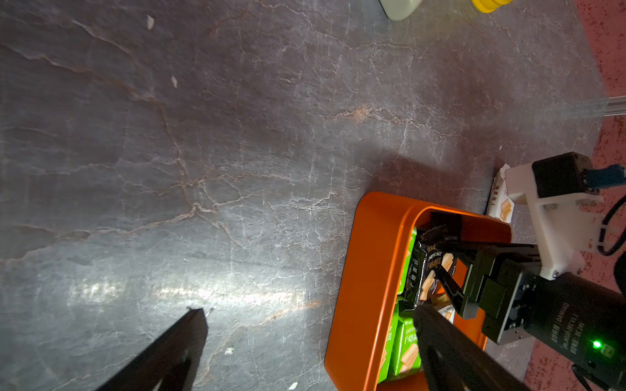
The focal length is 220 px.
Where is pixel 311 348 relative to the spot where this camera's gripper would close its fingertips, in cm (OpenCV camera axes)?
(0.1, 8.9, 11.6)

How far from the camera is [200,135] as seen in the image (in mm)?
141

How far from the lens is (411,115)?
231 millimetres

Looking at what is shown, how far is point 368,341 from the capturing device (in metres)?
0.178

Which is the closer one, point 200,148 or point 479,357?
point 479,357

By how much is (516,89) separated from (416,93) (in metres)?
0.227

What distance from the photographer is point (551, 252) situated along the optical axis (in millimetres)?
177

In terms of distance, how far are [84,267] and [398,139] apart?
259 millimetres

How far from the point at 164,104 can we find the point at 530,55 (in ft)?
1.610

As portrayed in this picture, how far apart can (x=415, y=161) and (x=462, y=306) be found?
141 mm

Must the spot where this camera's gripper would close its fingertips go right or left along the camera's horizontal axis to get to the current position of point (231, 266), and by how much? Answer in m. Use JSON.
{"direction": "left", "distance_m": 0.059}

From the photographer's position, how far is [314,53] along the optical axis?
170 millimetres

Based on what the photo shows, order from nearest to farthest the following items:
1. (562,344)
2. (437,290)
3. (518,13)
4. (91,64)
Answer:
(91,64) → (562,344) → (437,290) → (518,13)

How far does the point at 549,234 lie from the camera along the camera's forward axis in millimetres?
179

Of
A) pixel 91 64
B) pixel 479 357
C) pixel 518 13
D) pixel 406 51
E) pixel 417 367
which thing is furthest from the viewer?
pixel 518 13

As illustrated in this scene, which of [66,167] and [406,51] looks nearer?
[66,167]

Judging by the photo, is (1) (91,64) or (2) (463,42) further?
(2) (463,42)

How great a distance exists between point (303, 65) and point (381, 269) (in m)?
0.162

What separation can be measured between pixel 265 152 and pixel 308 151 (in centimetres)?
3.6

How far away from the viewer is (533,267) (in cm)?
17.6

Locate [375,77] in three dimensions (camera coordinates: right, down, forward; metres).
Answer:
(0.060, -0.100, 0.201)

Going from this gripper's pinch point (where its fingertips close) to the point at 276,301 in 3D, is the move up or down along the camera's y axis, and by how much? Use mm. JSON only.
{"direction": "down", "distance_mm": 35}

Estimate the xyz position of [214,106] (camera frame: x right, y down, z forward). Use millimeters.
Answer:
(-62, -53, 143)

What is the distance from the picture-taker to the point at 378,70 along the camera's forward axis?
202 millimetres

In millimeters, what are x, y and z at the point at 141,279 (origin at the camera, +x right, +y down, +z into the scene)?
(-106, 50, 137)

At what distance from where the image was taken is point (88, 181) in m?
0.119

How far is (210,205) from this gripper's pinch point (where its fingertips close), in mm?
98
